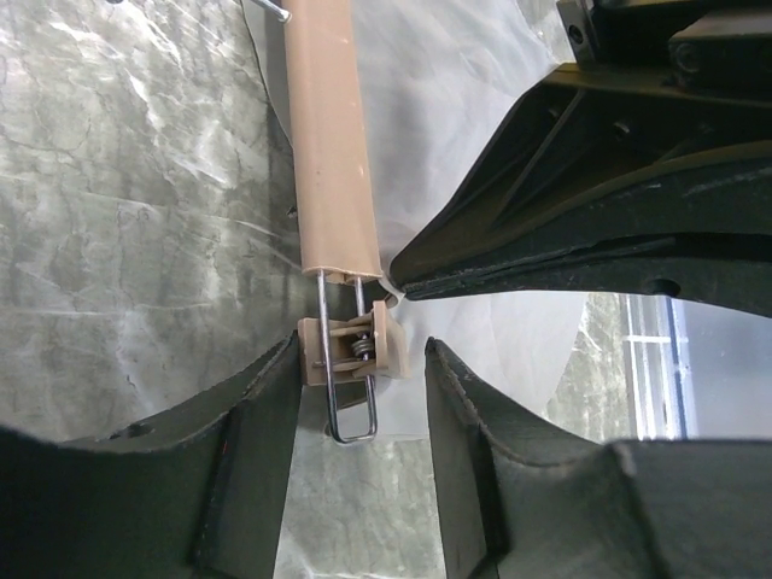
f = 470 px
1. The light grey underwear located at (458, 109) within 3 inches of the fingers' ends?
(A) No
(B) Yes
A
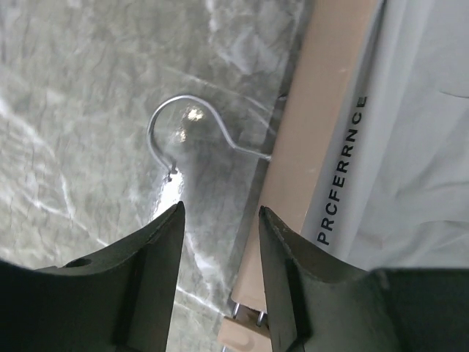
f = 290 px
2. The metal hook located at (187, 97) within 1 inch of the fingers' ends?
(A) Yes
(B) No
B
